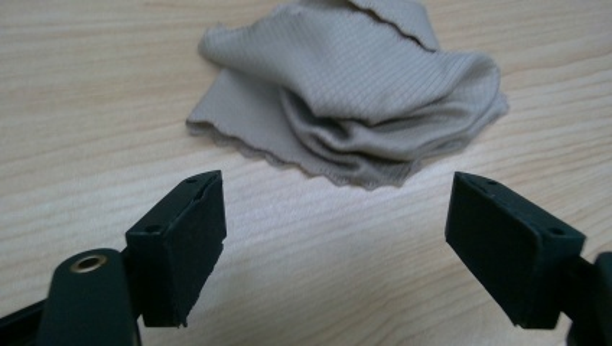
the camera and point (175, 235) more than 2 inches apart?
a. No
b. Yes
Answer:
b
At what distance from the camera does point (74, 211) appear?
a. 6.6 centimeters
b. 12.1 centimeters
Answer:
b
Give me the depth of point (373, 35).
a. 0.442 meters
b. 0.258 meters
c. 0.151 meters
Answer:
c
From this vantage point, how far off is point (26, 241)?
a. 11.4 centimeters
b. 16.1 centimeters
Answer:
a
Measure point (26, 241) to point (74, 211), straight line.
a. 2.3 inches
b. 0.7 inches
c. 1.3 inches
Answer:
b
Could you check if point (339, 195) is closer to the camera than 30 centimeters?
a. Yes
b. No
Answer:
a
